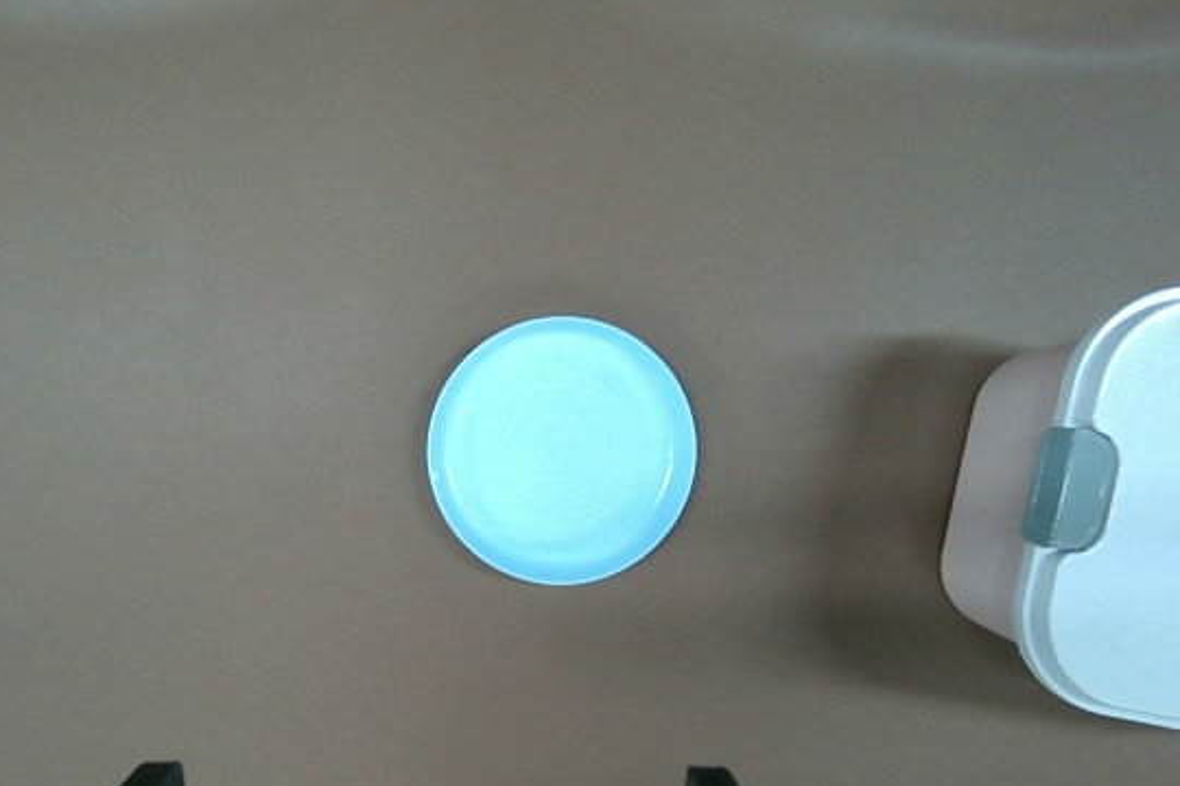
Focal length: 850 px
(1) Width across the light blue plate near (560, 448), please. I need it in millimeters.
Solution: 187
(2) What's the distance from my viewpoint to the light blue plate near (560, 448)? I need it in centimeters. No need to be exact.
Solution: 60
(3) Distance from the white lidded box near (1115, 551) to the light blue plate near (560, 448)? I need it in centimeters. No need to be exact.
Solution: 33
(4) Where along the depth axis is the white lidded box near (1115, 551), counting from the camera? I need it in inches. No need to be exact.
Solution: 18
